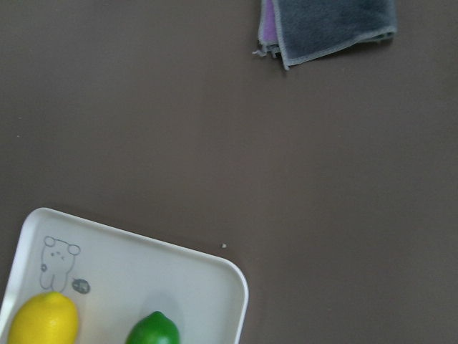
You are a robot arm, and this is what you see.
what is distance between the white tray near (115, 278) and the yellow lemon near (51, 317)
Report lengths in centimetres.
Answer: 7.3
